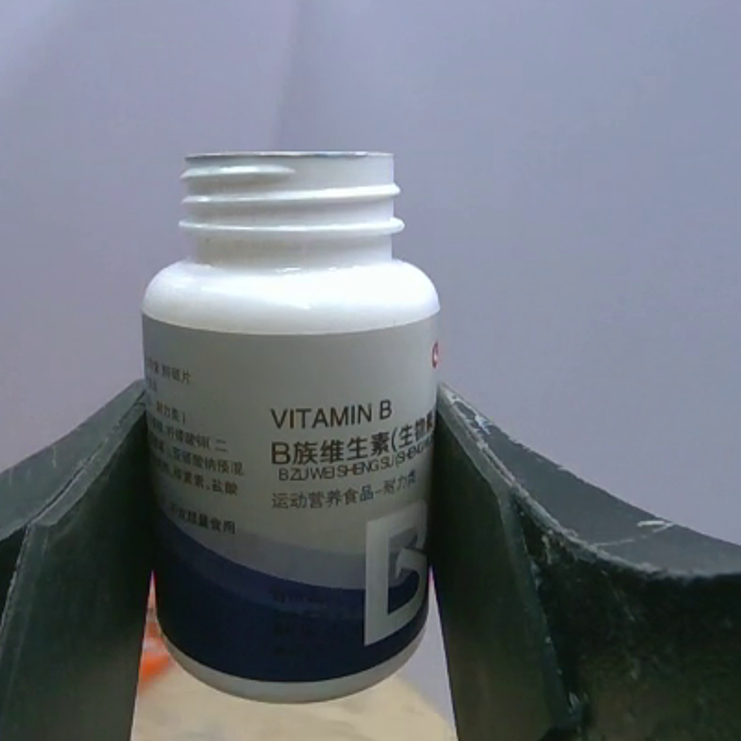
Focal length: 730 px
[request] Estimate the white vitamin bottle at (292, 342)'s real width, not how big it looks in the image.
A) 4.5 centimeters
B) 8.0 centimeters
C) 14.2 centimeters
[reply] A
